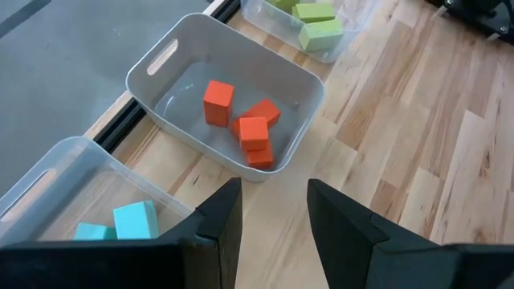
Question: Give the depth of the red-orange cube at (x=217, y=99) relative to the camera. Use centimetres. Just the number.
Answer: 29.8

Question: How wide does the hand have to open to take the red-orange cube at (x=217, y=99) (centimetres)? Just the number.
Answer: 3.0

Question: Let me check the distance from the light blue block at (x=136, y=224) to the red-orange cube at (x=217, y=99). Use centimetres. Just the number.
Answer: 15.5

